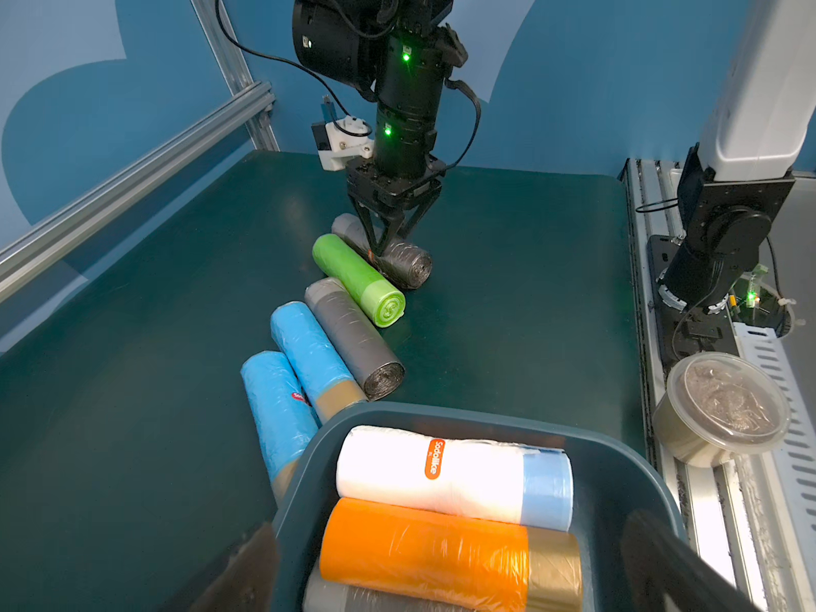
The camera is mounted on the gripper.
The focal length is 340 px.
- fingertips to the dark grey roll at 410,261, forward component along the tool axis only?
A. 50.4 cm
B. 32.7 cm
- B.
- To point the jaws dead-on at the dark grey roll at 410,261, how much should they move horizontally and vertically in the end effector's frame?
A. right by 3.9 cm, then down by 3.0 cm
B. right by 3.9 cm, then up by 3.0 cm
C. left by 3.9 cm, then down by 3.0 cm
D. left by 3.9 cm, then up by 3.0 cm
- C.
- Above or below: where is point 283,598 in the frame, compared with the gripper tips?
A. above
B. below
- B.
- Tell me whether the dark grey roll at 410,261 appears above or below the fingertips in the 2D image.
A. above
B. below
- A.
